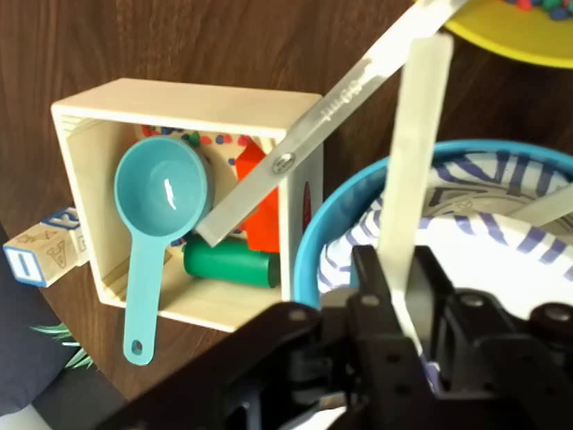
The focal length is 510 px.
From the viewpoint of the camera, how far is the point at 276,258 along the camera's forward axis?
31.6 centimetres

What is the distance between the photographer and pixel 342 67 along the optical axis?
0.277m

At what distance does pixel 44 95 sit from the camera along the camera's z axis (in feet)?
1.151

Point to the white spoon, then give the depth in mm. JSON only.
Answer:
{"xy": [412, 150], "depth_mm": 141}

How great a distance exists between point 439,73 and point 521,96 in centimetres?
14.8

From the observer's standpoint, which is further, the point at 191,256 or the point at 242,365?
the point at 191,256

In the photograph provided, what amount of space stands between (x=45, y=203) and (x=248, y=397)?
0.349 metres

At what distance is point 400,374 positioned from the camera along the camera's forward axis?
92mm

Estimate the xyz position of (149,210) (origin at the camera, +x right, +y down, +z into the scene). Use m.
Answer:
(-0.083, -0.002, 0.313)

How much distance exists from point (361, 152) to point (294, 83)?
0.054 meters

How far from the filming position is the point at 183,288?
331mm

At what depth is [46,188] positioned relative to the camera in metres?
0.390

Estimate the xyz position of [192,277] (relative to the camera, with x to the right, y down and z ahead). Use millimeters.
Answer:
(-63, 42, 342)

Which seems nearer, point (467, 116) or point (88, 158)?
point (467, 116)

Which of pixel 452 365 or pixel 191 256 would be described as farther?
pixel 191 256

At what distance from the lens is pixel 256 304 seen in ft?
1.032

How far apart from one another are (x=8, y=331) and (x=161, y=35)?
1.136 metres

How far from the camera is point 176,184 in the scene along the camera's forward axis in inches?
12.25
